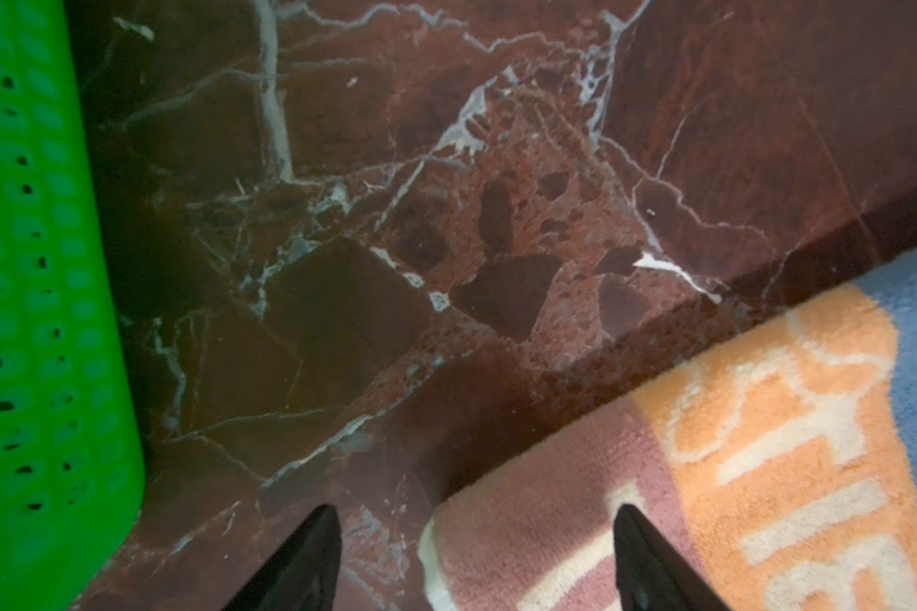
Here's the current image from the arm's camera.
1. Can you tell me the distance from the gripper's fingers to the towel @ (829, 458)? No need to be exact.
4 inches
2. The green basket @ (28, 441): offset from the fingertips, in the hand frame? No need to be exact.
left 4 inches / up 1 inch / forward 0 inches
